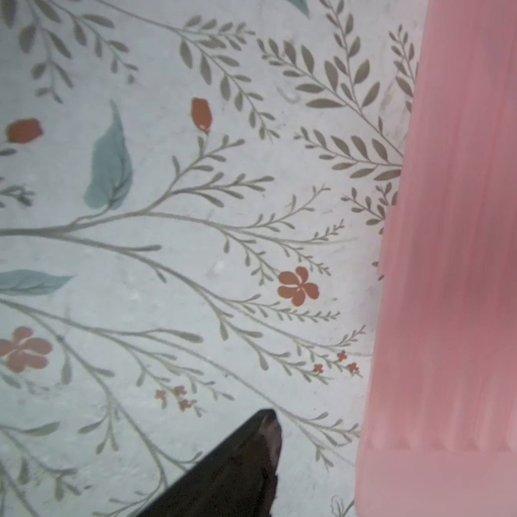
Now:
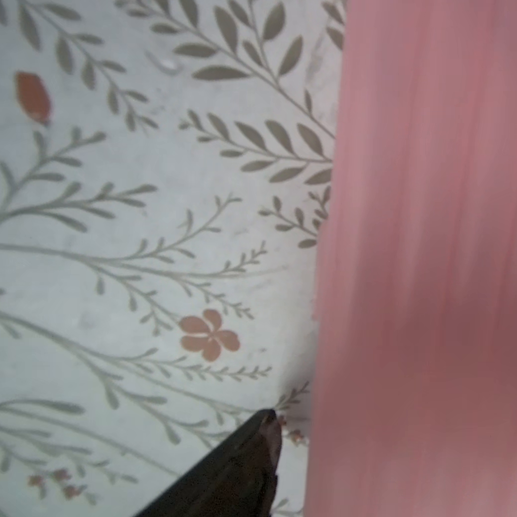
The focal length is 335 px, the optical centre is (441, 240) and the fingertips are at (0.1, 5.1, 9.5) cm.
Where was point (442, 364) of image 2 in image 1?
[462, 315]
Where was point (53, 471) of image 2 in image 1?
[174, 387]
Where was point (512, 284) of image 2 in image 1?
[513, 257]
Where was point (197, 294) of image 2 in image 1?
[293, 255]
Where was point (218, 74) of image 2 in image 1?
[322, 104]
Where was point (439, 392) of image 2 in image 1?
[459, 336]
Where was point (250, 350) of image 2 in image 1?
[326, 299]
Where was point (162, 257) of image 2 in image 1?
[272, 227]
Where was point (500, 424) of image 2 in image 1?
[501, 364]
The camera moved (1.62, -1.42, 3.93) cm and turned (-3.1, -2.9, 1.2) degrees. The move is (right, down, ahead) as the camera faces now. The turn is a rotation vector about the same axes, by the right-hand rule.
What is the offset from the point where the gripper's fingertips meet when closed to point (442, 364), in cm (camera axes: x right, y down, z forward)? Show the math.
Same point in image 1: (462, 315)
Lens distortion: small
Without the rotation = (462, 315) rotated by (3.1, 2.9, -1.2) degrees = (480, 296)
Parallax in y = 296 - 364 = -68 px
Pixels from centre = 296 - 240 = 56 px
Depth = (focal length · move down - pixels from centre · move ahead) / parallax = (335 · (-1.42) - 56 · 3.93) / (-68) = (-475.7 - 220.08) / (-68) = -695.78 / (-68) = 10.2 cm
Right of the camera ≈ 0.0 cm
Down from the camera ≈ 3.5 cm
From the fingertips = (right, down, depth) - fingertips = (0.0, 3.5, 10.2) - (0.1, 5.1, 9.5) = (-0.1, -1.6, 0.7) cm
Between the fingers? maybe
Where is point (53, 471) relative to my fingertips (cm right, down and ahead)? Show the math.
Same point in image 1: (174, 387)
Lens distortion: small
Without the rotation = (174, 387) rotated by (3.1, 2.9, -1.2) degrees = (209, 366)
Parallax in x = 209 - 53 = 156 px
Pixels from centre = 209 - 441 = -232 px
Depth = (focal length · move right - pixels from centre · move ahead) / parallax = (335 · 1.62 - (-232) · 3.93) / 156 = (542.7 - (-911.76)) / 156 = 1454.46 / 156 = 9.3 cm
Right of the camera ≈ -10.8 cm
Down from the camera ≈ 6.1 cm
From the fingertips = (right, down, depth) - fingertips = (-10.8, 6.1, 9.3) - (0.1, 5.1, 9.5) = (-10.9, 1.0, -0.2) cm
Between the fingers? no
